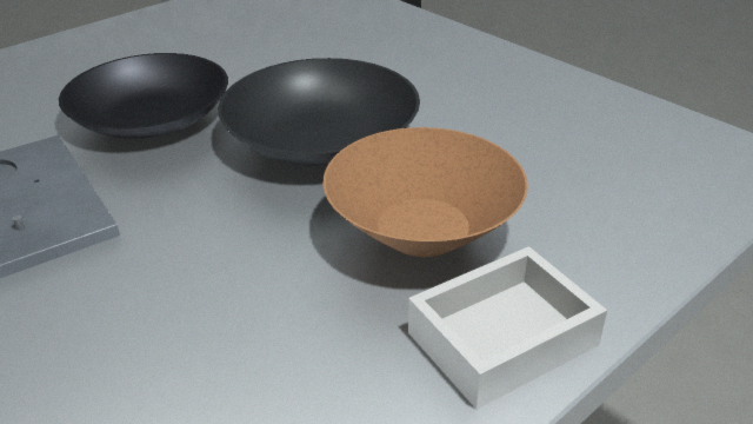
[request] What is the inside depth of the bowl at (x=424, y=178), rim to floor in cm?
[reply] 4
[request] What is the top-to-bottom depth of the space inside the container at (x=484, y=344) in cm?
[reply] 2
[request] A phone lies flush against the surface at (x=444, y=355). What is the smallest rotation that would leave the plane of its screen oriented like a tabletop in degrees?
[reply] 90
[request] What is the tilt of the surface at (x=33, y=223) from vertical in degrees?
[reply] 90
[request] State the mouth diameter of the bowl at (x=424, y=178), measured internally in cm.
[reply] 13
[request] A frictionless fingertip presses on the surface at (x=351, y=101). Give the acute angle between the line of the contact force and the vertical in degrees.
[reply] 31
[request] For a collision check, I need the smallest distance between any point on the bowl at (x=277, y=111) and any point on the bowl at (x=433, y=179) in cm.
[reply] 1
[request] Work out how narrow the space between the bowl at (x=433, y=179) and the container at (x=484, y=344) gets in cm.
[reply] 2
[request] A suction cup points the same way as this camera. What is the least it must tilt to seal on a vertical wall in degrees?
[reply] 36
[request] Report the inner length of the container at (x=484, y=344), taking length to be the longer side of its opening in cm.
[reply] 8
